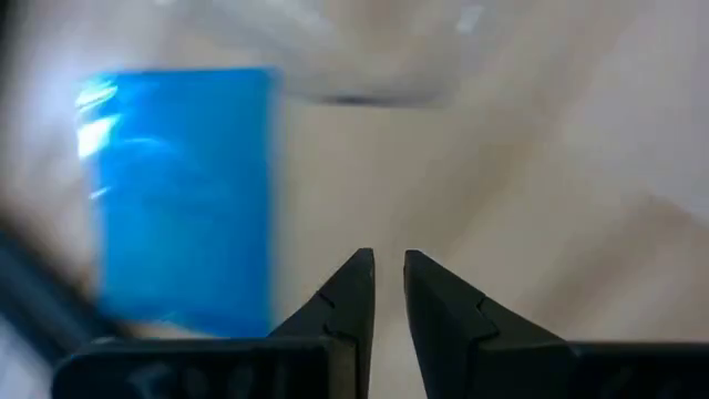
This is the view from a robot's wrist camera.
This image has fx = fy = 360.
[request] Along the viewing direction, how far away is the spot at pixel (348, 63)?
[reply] 20.5cm.
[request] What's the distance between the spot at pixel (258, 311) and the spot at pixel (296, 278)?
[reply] 3.6cm.
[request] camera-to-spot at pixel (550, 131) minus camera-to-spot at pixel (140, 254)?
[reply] -7.4cm.
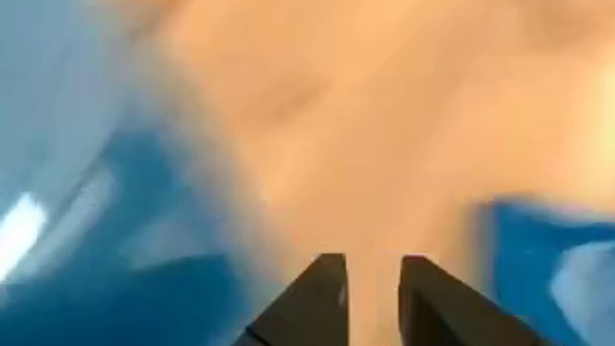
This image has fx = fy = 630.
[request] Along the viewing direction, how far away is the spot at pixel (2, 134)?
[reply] 11.6cm.
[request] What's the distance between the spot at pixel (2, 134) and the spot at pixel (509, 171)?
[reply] 16.3cm.
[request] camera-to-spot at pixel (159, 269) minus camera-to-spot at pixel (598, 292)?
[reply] -9.7cm.
